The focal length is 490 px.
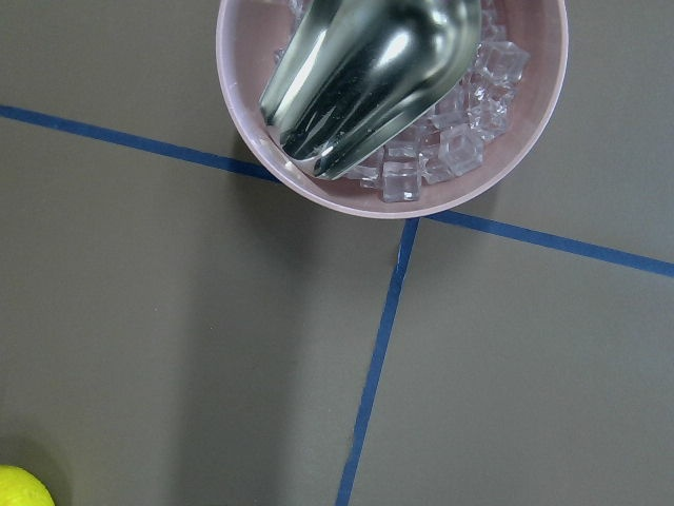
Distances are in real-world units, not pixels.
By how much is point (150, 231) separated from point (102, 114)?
9.9cm

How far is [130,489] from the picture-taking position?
15.42 inches

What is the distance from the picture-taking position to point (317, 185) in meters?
0.314

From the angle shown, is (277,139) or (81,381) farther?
(81,381)

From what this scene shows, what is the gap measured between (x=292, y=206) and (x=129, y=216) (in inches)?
5.11

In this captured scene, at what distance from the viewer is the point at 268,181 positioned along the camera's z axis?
14.88 inches

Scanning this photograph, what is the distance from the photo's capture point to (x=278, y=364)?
0.383m

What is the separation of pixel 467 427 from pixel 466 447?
1.6 centimetres

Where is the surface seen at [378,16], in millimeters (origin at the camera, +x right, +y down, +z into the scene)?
(23, -134, 278)

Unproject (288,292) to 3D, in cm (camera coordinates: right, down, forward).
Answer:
(-3.9, 3.2, 38.0)

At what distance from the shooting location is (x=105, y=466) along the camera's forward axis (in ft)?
1.286

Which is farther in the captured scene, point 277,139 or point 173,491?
point 173,491

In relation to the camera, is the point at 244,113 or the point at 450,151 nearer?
the point at 244,113

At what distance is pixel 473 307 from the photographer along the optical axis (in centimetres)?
37.4

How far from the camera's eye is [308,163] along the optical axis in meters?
0.318

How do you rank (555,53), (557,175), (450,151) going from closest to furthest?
(555,53) < (450,151) < (557,175)

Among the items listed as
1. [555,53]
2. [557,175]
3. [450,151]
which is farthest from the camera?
[557,175]

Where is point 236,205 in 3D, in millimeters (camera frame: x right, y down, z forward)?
(-80, -36, 380)

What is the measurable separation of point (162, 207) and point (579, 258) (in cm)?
32.4

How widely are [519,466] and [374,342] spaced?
0.487 ft

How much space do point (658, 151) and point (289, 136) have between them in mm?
277

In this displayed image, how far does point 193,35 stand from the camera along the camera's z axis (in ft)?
1.239

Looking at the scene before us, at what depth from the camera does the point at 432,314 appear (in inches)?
14.80
